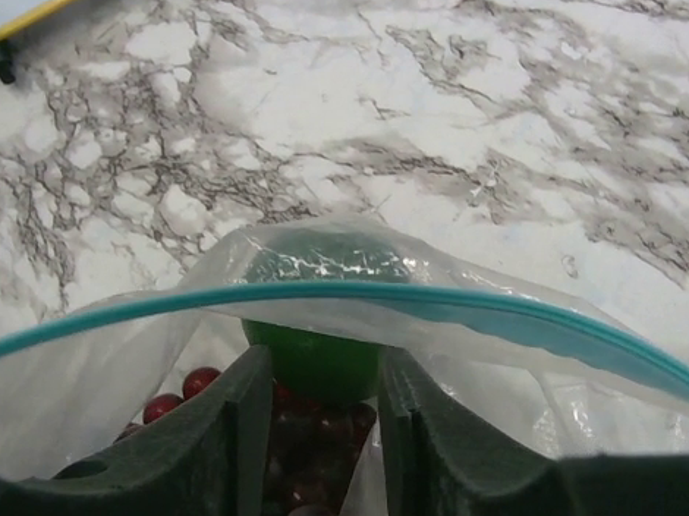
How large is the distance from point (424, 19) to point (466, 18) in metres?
0.026

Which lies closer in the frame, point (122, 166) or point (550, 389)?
point (550, 389)

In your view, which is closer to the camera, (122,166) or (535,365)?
(535,365)

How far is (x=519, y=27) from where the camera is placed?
348 mm

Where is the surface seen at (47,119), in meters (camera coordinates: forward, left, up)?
(0.395, 0.201, 0.094)

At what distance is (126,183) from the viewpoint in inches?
13.87

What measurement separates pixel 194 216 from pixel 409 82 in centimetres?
14.8

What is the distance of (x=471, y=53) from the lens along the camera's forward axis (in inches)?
13.61

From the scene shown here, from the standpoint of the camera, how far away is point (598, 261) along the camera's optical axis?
27.0 cm

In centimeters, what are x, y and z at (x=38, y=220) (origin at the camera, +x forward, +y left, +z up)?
(35.4, 18.7, 2.3)

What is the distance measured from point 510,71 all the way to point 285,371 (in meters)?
0.220

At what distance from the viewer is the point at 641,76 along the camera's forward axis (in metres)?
0.314

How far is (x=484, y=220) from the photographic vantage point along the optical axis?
292 millimetres

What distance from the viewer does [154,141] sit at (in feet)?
1.195

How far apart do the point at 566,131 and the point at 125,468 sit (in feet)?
0.957

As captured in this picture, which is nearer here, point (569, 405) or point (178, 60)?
point (569, 405)

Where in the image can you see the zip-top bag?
[496, 333]

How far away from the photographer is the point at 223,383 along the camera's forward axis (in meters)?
0.113
